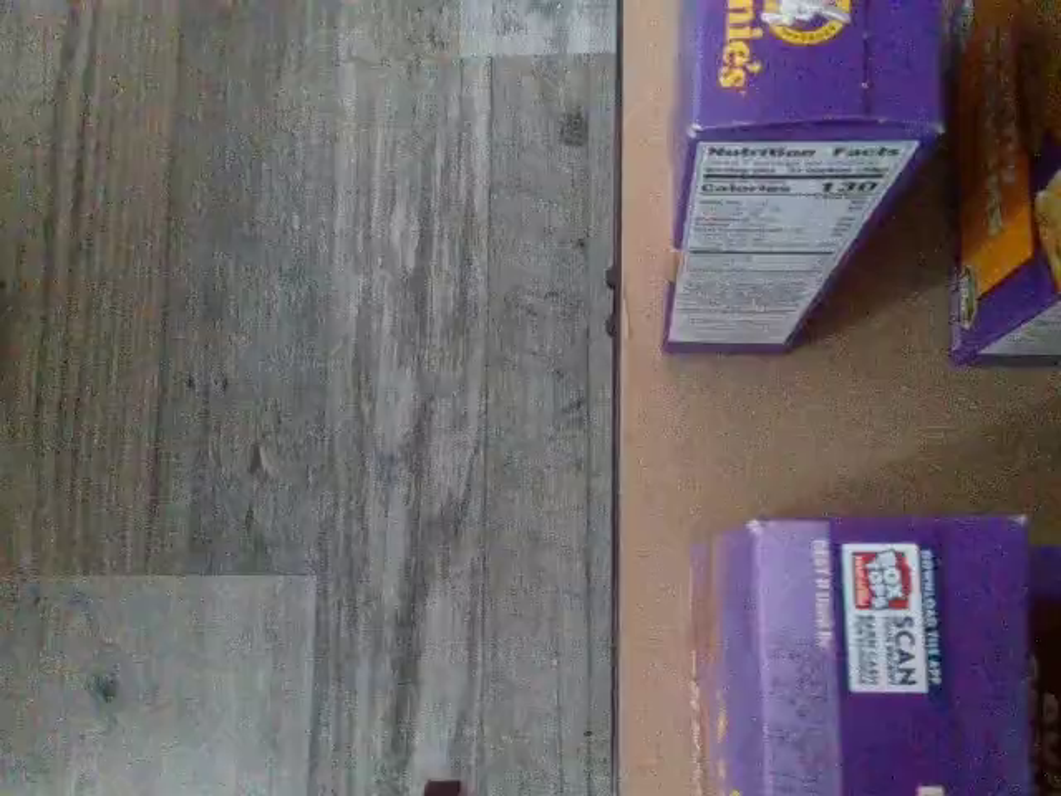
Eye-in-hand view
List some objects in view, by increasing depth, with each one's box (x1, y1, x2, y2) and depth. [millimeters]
1. purple cardboard box: [693, 517, 1031, 796], 170 mm
2. purple cardboard box: [665, 0, 943, 352], 187 mm
3. purple cardboard box: [952, 0, 1061, 363], 315 mm

